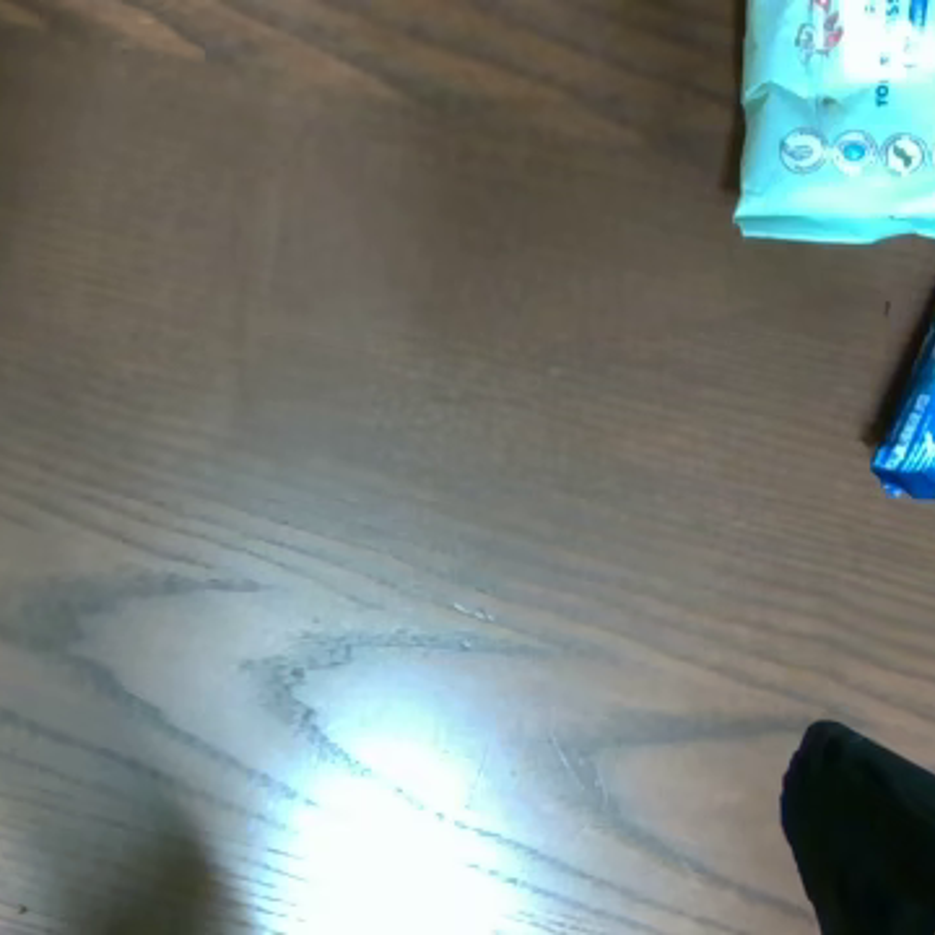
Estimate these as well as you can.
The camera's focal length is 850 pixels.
**Question:** Depth to the packet at (866,99), please.
**Answer:** 258 mm

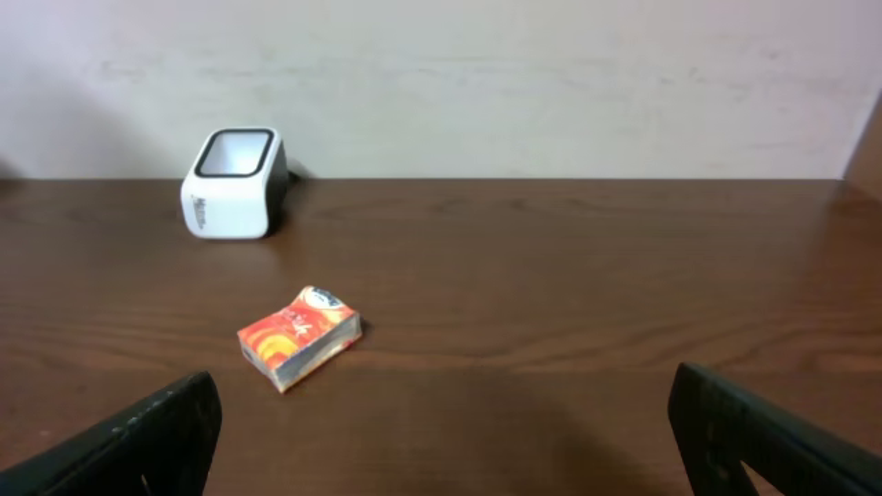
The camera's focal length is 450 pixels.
**Question:** Depth to the box at (292,339), please.
**Answer:** 300 mm

